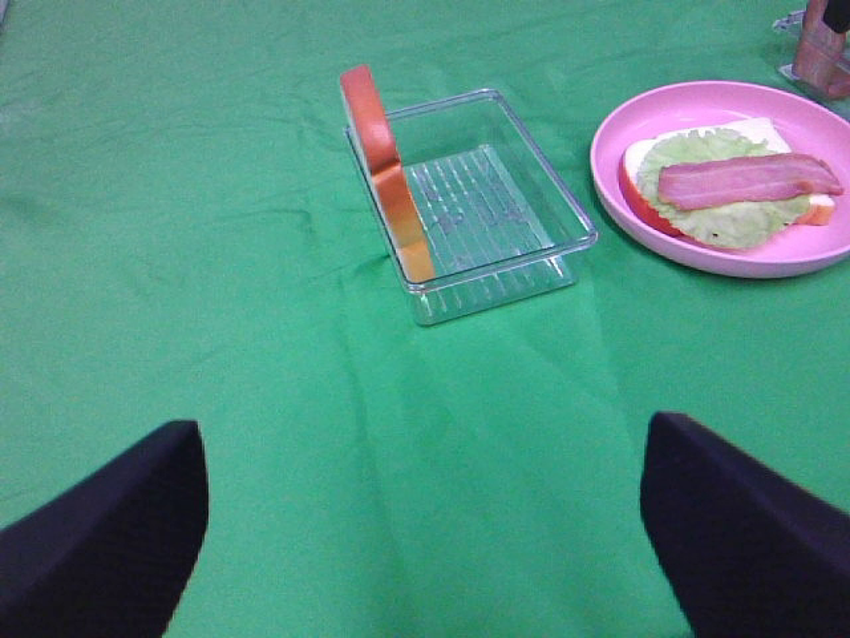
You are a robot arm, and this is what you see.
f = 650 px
Someone sees this photo reflected in a mirror. Which half, left or right, should they look at to find the bacon strip?
A. right
B. left
B. left

Suppose the planner mirrors the frame horizontally. Which side, right or left, holds the bacon strip?
A. right
B. left
B. left

